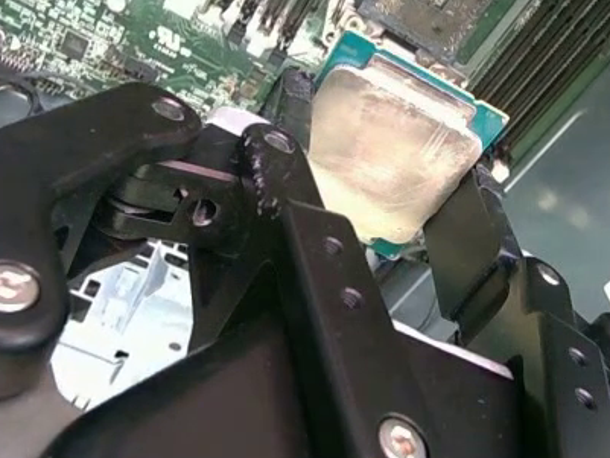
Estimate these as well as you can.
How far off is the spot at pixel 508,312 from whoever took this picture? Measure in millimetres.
109 millimetres
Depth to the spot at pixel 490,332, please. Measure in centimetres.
11.2 centimetres
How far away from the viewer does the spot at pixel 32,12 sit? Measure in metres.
0.277 metres
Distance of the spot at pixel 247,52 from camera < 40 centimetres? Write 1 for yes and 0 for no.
1
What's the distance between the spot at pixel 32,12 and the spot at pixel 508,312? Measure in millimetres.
260 millimetres
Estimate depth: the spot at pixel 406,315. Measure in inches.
14.0 inches
